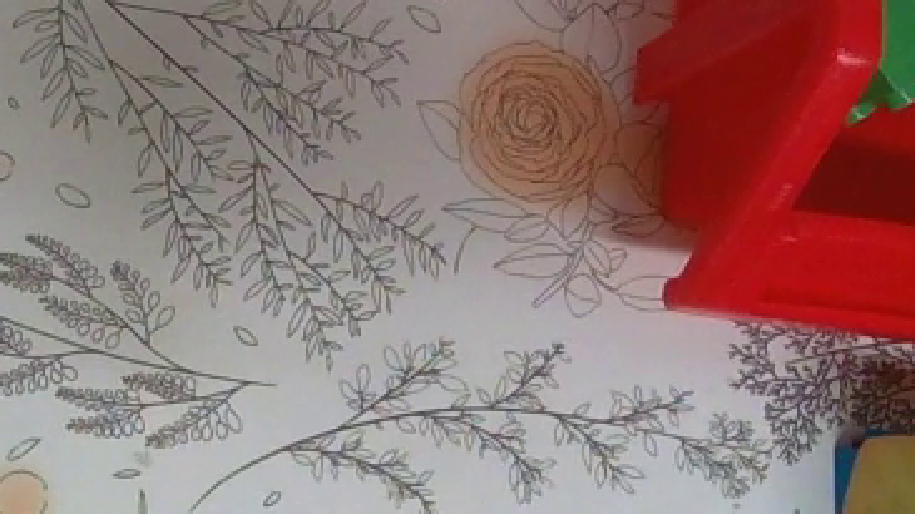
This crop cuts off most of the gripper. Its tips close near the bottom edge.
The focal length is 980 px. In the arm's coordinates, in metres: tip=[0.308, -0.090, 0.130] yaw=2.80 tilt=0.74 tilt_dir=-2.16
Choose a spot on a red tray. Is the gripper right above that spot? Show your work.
Red tray: at (758, 38)
Where the gripper would land: (235, 446)
Error right in the picture ≈ 0.091 m
Error up in the picture ≈ 0.073 m
Picture right, in the arm's axes = (cos(yaw), sin(yaw)) = (cos(2.80), sin(2.80)) = (-0.942, 0.335)
Picture up, in the arm's axes = (-sin(yaw), cos(yaw)) = (-0.335, -0.942)
Move = error right × picture right + error up × picture up = 0.091 × (-0.942, 0.335) + 0.073 × (-0.335, -0.942) = (-0.110, -0.038) m
Target = tip + move = (0.308, -0.090) + (-0.110, -0.038) = (0.198, -0.128) m
Distance to move = √((-0.110)² + (-0.038)²) = 0.116 m
Lined up (within 0.02 m)? 0.116 ≥ 0.02, so no
